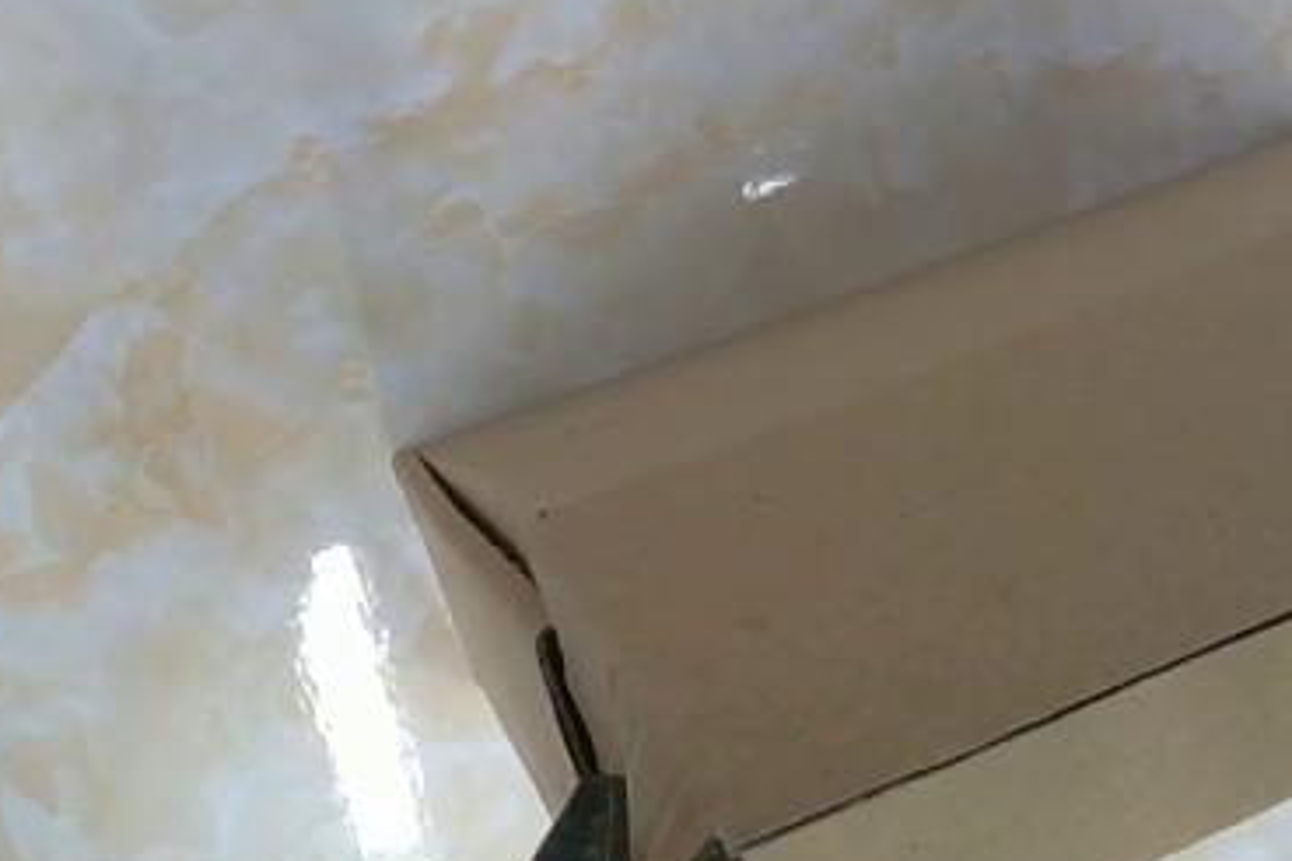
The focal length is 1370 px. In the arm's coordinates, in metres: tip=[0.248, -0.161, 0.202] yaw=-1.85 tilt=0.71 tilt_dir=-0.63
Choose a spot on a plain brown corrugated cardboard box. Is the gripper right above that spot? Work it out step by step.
Plain brown corrugated cardboard box: at (982, 579)
Where the gripper would land: (441, 563)
Offset right in the picture ≈ 0.040 m
Offset up in the picture ≈ 0.023 m
Picture right, in the arm's axes = (cos(yaw), sin(yaw)) = (cos(-1.85), sin(-1.85)) = (-0.276, -0.961)
Picture up, in the arm's axes = (-sin(yaw), cos(yaw)) = (0.961, -0.276)
Move = offset right × picture right + offset up × picture up = 0.040 × (-0.276, -0.961) + 0.023 × (0.961, -0.276) = (0.011, -0.045) m
New position = tip + move = (0.248, -0.161) + (0.011, -0.045) = (0.259, -0.206) m
Length of the move = √(0.011² + (-0.045)²) = 0.046 m
Lined up (within 0.02 m)? 0.046 ≥ 0.02, so no
